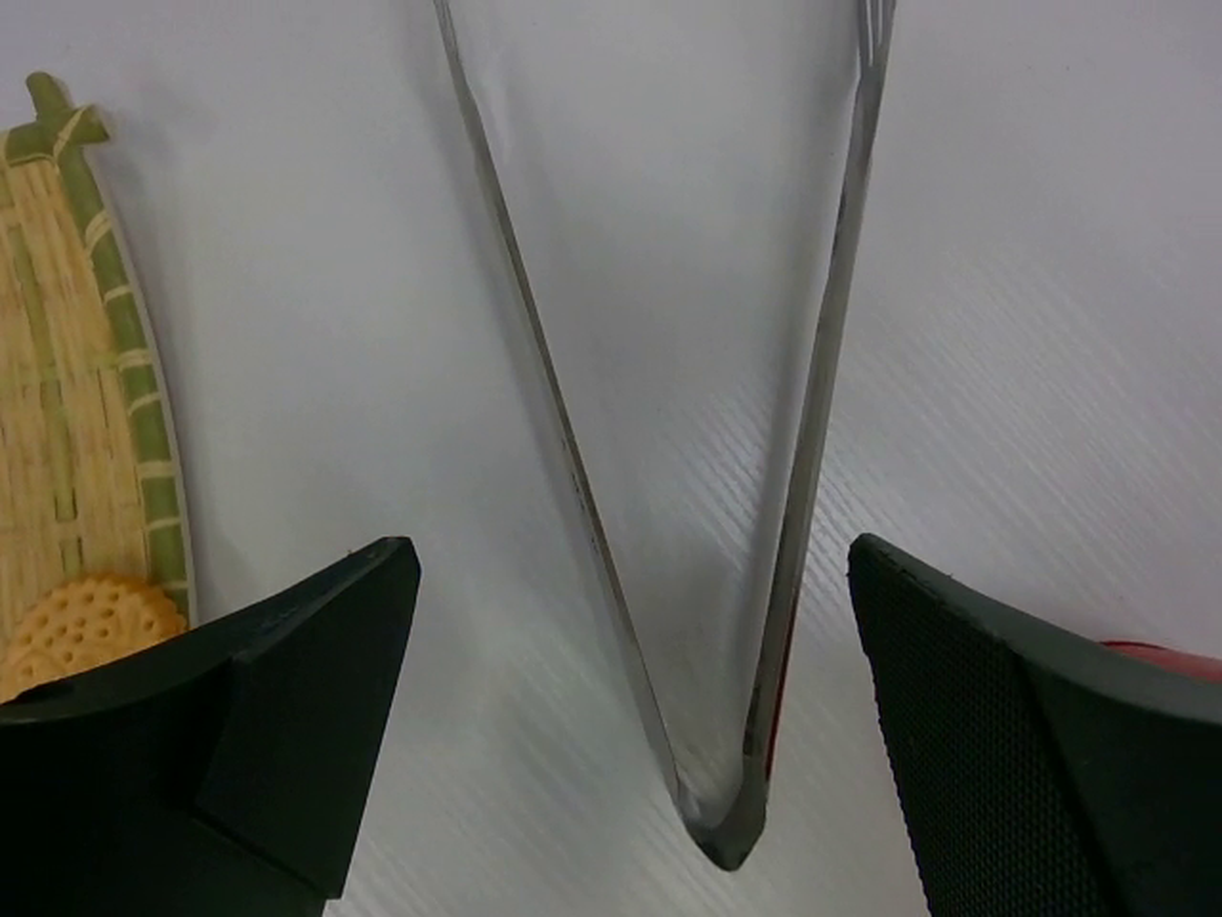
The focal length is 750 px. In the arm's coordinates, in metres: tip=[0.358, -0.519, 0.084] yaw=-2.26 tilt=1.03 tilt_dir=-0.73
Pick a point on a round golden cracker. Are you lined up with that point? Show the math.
Round golden cracker: at (90, 621)
Going straight down, the gripper lands at: (615, 562)
Offset right in the image ≈ -0.128 m
Offset up in the image ≈ -0.015 m
Image right, in the arm's axes = (cos(yaw), sin(yaw)) = (cos(-2.26), sin(-2.26)) = (-0.636, -0.772)
Image up, in the arm's axes = (-sin(yaw), cos(yaw)) = (0.772, -0.636)
Move = offset right × image right + offset up × image up = -0.128 × (-0.636, -0.772) + (-0.015) × (0.772, -0.636) = (0.070, 0.108) m
Goal = tip + move = (0.358, -0.519) + (0.070, 0.108) = (0.428, -0.411) m
Length of the move = √(0.070² + 0.108²) = 0.129 m
Lined up (within 0.02 m)? 0.129 ≥ 0.02, so no
